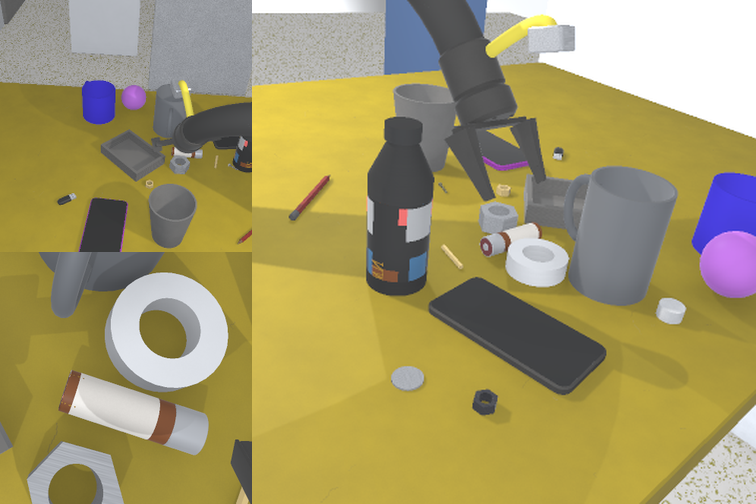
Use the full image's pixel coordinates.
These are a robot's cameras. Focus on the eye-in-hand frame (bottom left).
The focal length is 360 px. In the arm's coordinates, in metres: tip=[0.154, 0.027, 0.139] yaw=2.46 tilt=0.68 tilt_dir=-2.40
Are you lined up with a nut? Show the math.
Nut: at (73, 454)
Spot straight below the gripper: (76, 444)
Gap right in the image ≈ -0.003 m
Gap up in the image ≈ -0.004 m
Image right, in the arm's axes = (cos(yaw), sin(yaw)) = (cos(2.46), sin(2.46)) = (-0.777, 0.630)
Image up, in the arm's axes = (-sin(yaw), cos(yaw)) = (-0.630, -0.777)
Move = gap right × image right + gap up × image up = -0.003 × (-0.777, 0.630) + (-0.004) × (-0.630, -0.777) = (0.005, 0.001) m
Target = tip + move = (0.154, 0.027) + (0.005, 0.001) = (0.159, 0.028) m
Length of the move = √(0.005² + 0.001²) = 0.005 m
Lined up (within 0.02 m)? 0.005 < 0.02, so yes
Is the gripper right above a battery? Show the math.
Battery: at (134, 413)
Spot straight below the gripper: (76, 444)
Gap right in the image ≈ 0.025 m
Gap up in the image ≈ 0.015 m
Image right, in the arm's axes = (cos(yaw), sin(yaw)) = (cos(2.46), sin(2.46)) = (-0.777, 0.630)
Image up, in the arm's axes = (-sin(yaw), cos(yaw)) = (-0.630, -0.777)
Move = gap right × image right + gap up × image up = 0.025 × (-0.777, 0.630) + 0.015 × (-0.630, -0.777) = (-0.029, 0.004) m
Target = tip + move = (0.154, 0.027) + (-0.029, 0.004) = (0.125, 0.031) m
Length of the move = √((-0.029)² + 0.004²) = 0.029 m
Lined up (within 0.02 m)? 0.029 ≥ 0.02, so no
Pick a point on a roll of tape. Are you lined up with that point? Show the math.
Roll of tape: at (193, 319)
Spot straight below the gripper: (76, 444)
Gap right in the image ≈ 0.059 m
Gap up in the image ≈ 0.065 m
Image right, in the arm's axes = (cos(yaw), sin(yaw)) = (cos(2.46), sin(2.46)) = (-0.777, 0.630)
Image up, in the arm's axes = (-sin(yaw), cos(yaw)) = (-0.630, -0.777)
Move = gap right × image right + gap up × image up = 0.059 × (-0.777, 0.630) + 0.065 × (-0.630, -0.777) = (-0.087, -0.013) m
Target = tip + move = (0.154, 0.027) + (-0.087, -0.013) = (0.067, 0.014) m
Length of the move = √((-0.087)² + (-0.013)²) = 0.088 m
Lined up (within 0.02 m)? 0.088 ≥ 0.02, so no
